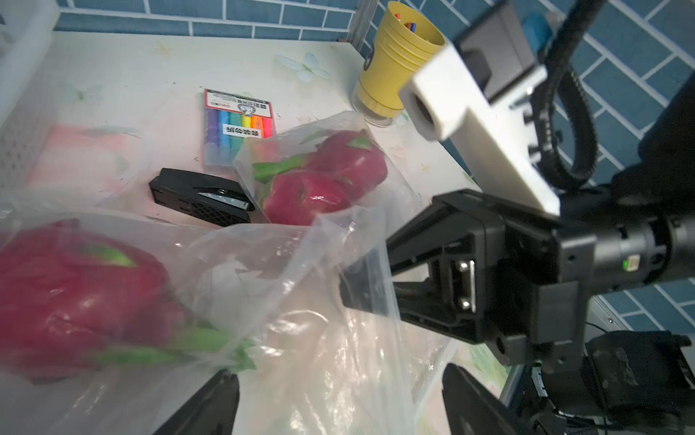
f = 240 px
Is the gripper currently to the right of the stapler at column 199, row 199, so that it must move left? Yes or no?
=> yes
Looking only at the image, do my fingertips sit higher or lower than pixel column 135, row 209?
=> lower
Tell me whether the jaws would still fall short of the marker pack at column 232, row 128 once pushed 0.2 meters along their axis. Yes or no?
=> yes
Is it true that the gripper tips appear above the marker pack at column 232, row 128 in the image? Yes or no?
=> no
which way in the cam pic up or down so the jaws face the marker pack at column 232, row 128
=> up
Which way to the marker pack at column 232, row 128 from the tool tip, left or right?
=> left
